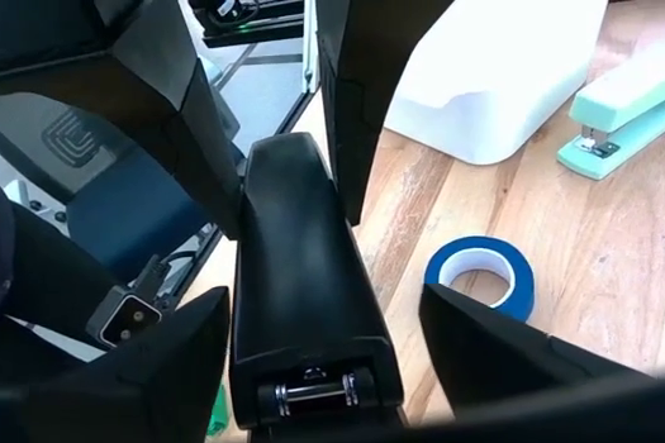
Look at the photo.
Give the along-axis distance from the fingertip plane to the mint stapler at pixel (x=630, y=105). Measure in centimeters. Around 14.4 centimeters.
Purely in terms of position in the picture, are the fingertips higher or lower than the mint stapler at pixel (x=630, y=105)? Lower.
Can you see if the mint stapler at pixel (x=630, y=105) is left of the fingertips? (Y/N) N.
